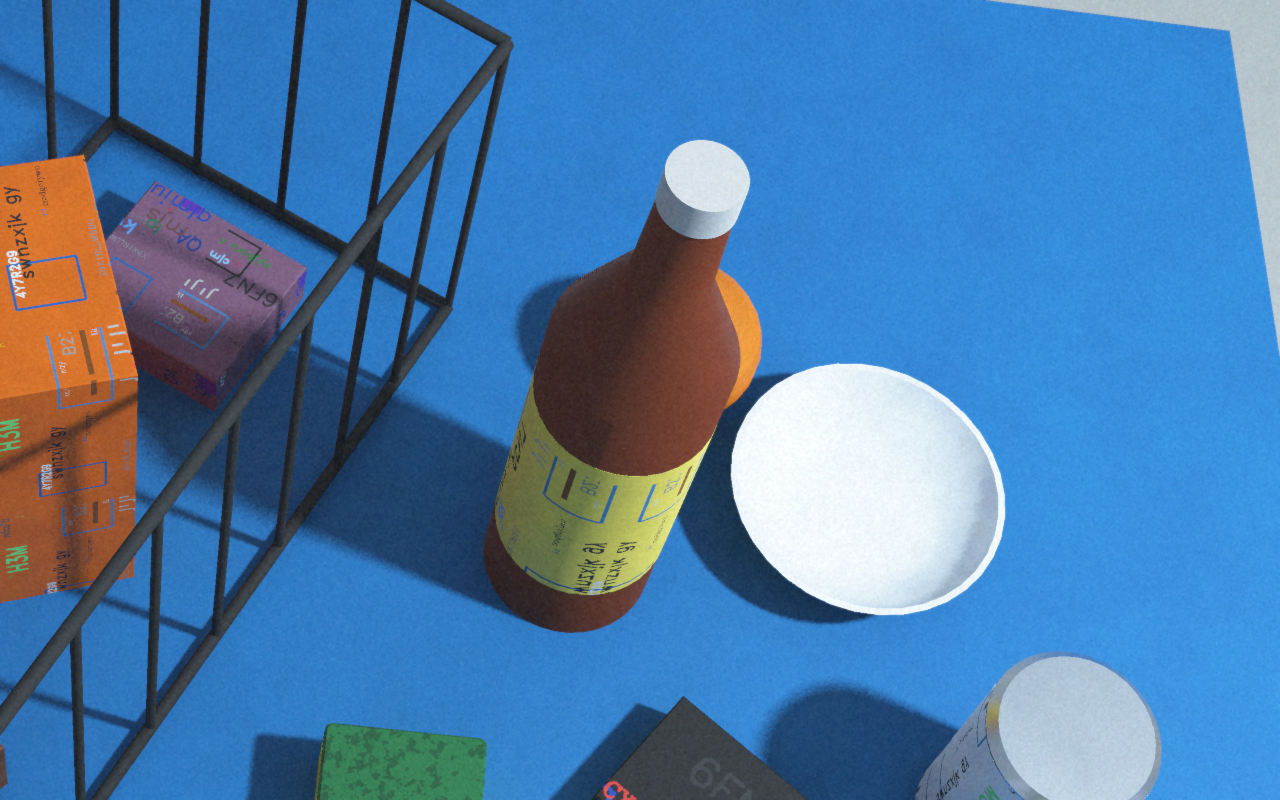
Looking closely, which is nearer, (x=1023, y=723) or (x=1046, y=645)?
(x=1023, y=723)

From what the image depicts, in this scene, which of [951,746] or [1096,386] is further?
[1096,386]

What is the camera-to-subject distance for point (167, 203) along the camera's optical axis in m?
1.11

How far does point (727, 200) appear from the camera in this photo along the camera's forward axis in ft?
2.71

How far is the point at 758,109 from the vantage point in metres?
1.23

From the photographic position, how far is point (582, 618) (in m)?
1.06

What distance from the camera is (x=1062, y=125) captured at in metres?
1.27

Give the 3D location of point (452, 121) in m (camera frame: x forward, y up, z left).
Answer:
(0.937, 0.108, 0.073)

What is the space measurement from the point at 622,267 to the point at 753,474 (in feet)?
0.80

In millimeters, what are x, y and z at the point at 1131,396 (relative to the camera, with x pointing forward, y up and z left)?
(1189, 2, -242)

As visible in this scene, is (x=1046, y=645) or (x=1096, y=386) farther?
(x=1096, y=386)

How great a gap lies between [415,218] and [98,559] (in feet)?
0.80

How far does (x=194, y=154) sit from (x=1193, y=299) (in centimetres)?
50.4

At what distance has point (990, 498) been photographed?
1.11m

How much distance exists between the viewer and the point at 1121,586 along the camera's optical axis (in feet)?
3.72

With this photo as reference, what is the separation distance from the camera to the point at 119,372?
35.07 inches

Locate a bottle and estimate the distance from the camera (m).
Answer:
(621, 408), 0.904 m

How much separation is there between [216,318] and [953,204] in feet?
1.26
